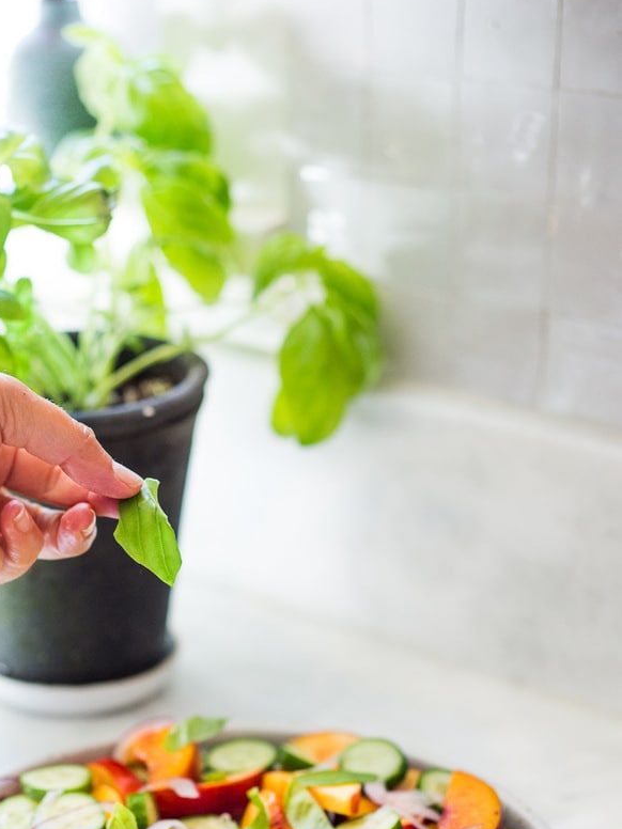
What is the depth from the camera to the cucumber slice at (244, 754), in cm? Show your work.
Edges: (204, 761), (277, 754)
Actual size parallel to the image plane ≈ 5.1 cm
Size in pixels = √((277 − 204)² + (761 − 754)²) = 73 px
Focal length ≈ 1400 px
Distance = focal length × actual size / size in pixels = 1400 × 5.1 / 73 = 97.8 cm
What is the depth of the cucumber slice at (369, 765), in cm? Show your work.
Edges: (344, 749), (404, 775)
Actual size parallel to the image plane ≈ 4.4 cm
Size in pixels = √((404 − 344)² + (775 − 749)²) = 65 px
Distance = focal length × actual size / size in pixels = 1400 × 4.4 / 65 = 94.8 cm
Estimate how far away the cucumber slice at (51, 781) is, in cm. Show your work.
Edges: (20, 786), (90, 774)
Actual size parallel to the image plane ≈ 4.8 cm
Size in pixels = √((90 − 20)² + (786 − 774)²) = 71 px
Distance = focal length × actual size / size in pixels = 1400 × 4.8 / 71 = 94.6 cm
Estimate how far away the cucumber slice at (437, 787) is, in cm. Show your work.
Edges: (446, 769), (436, 804)
Actual size parallel to the image plane ≈ 2.5 cm
Size in pixels = √((446 − 436)² + (804 − 769)²) = 36 px
Distance = focal length × actual size / size in pixels = 1400 × 2.5 / 36 = 97.2 cm
